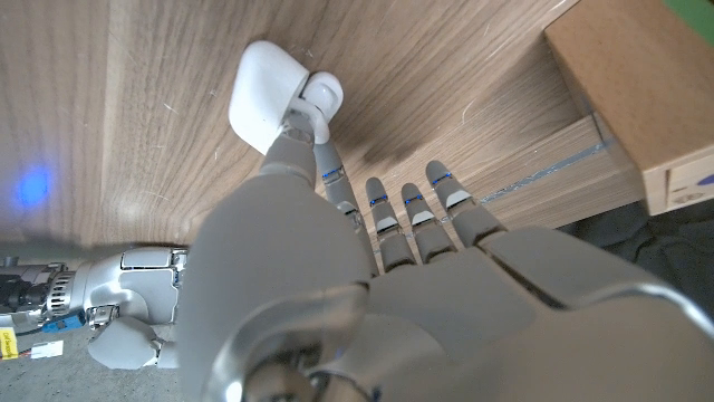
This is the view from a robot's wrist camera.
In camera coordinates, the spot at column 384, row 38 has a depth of 13.2 centimeters.
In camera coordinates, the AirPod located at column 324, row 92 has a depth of 13.5 centimeters.
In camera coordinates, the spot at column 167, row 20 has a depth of 11.3 centimeters.
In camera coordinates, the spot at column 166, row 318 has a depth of 31.3 centimeters.
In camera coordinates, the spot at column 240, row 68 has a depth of 12.7 centimeters.
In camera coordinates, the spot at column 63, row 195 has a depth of 20.9 centimeters.
